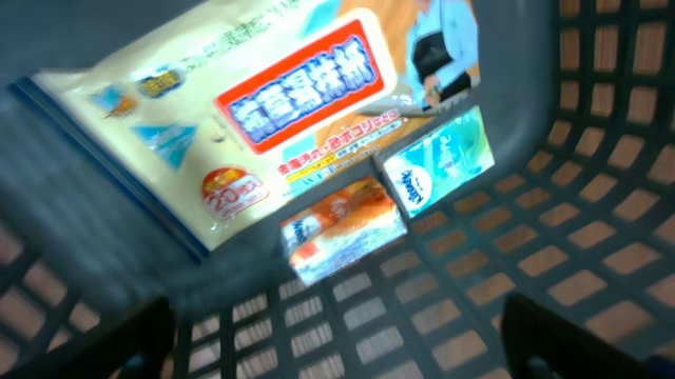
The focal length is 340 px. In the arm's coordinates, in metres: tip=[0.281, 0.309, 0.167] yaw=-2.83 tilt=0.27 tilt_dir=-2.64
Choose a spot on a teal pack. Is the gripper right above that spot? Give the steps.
Teal pack: pixel (448, 157)
Where the gripper would land: (283, 165)
Offset right in the picture ≈ 0.109 m
Offset up in the picture ≈ 0.000 m
Picture right, in the arm's axes = (cos(yaw), sin(yaw)) = (cos(-2.83), sin(-2.83)) = (-0.952, -0.307)
Picture up, in the arm's axes = (-sin(yaw), cos(yaw)) = (0.307, -0.952)
Move = offset right · picture right + offset up · picture up = 0.109 · (-0.952, -0.307) + 0.000 · (0.307, -0.952) = (-0.104, -0.033) m
Target = tip + move = (0.281, 0.309) + (-0.104, -0.033) = (0.177, 0.276) m
Distance to move = √((-0.104)² + (-0.033)²) = 0.109 m
Lined up (within 0.02 m)? 0.109 ≥ 0.02, so no
